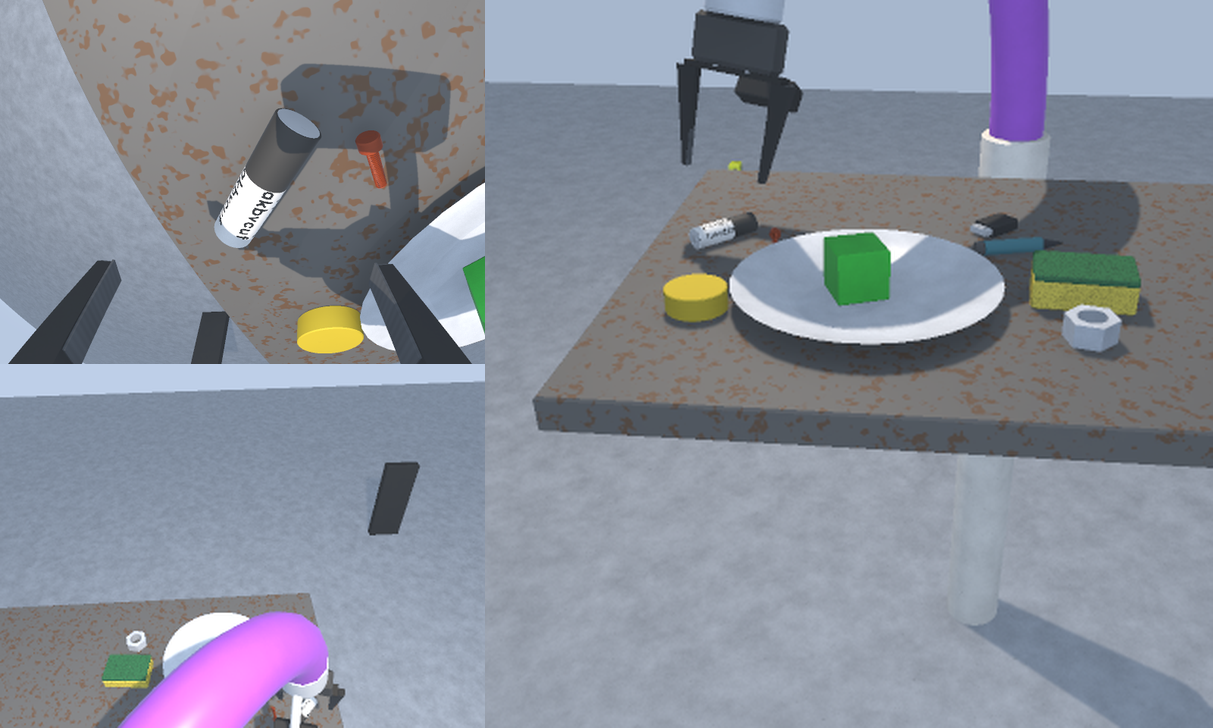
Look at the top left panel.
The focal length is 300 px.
1. Estimate how far from the lens the battery at (266,176) is. Report lengths in centimeters.
11.8 centimetres
2. Which one's nearer, the surface at (164,332) or the bolt at (371,149)?
The bolt at (371,149)
3. Find out if the cylinder at (330,329) is farther than 9 centimetres from the camera
Yes
4. Where along the depth axis is the surface at (64,75), counting from the camera in centimeters?
100.1 centimetres
5. Of the two, the surface at (209,267) and the surface at (460,24), which is closest to the camera?
The surface at (460,24)
6. how far away is the bolt at (371,149) from the battery at (266,176)
Report lengths in centimeters.
4.5 centimetres
